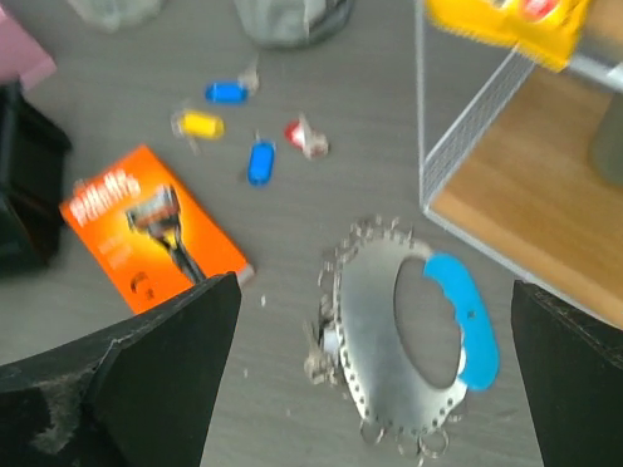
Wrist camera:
**Question:** Closer to the TCP: the black bin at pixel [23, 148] or the orange packet?
(A) the orange packet
(B) the black bin
**Answer:** A

